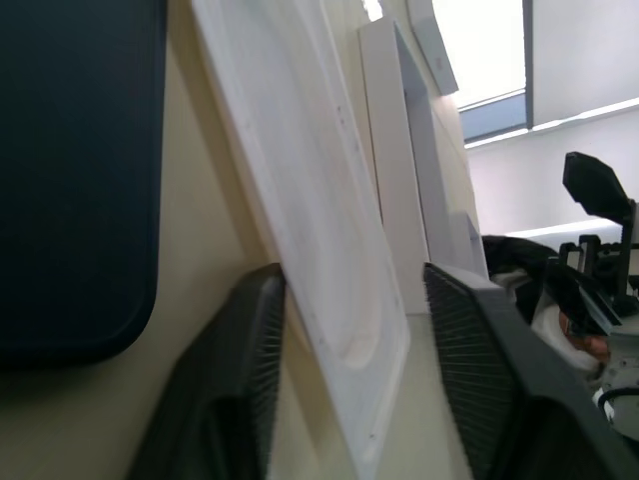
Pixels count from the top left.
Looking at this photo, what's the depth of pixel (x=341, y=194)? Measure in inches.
6.3 in

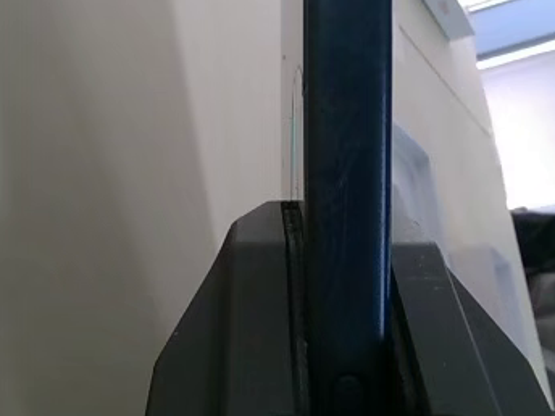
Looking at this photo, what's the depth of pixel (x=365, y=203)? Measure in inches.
2.6 in

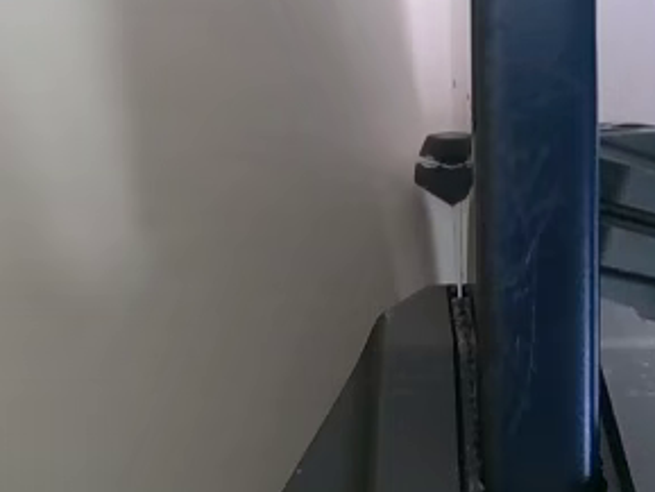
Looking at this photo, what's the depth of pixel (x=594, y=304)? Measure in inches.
2.5 in

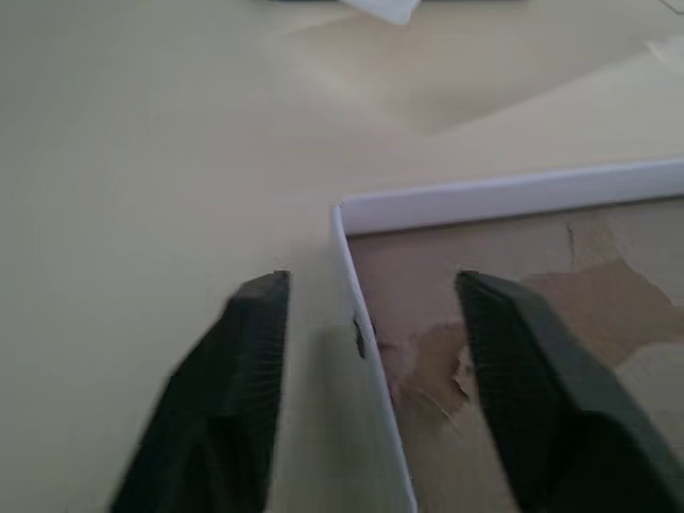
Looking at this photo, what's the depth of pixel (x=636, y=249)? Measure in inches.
5.8 in

